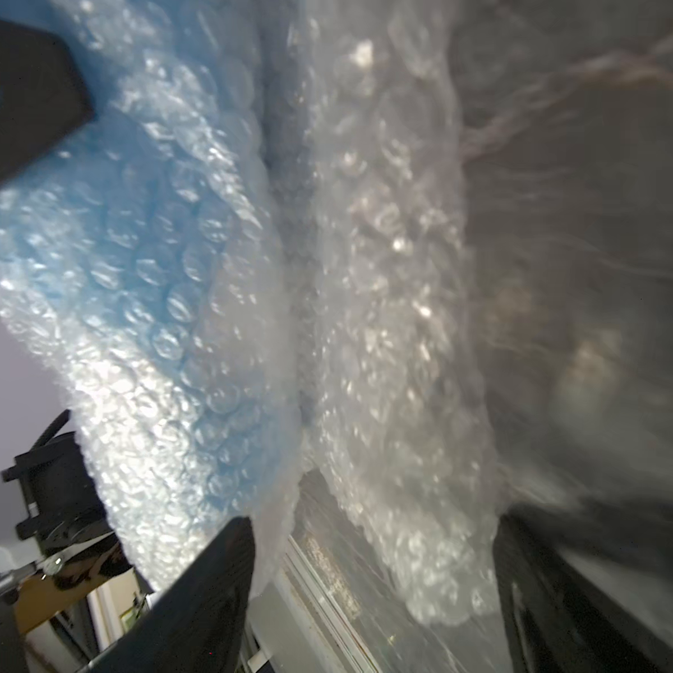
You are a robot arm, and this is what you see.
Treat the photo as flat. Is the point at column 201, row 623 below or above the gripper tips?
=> below
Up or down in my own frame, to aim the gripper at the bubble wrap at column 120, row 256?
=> up
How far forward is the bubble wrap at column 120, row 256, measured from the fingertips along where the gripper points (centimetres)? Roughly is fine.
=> 3
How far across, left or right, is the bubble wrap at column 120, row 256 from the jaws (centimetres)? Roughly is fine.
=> left by 6
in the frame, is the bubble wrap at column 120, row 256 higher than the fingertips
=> yes
